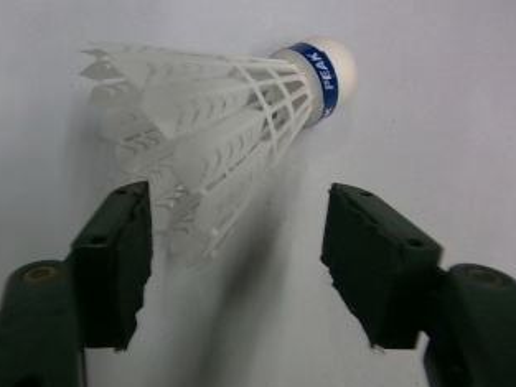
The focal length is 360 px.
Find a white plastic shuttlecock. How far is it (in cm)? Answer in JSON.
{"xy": [210, 112], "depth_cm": 7.6}
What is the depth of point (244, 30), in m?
0.13
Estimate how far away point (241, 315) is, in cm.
12.7
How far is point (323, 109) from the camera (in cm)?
10.7
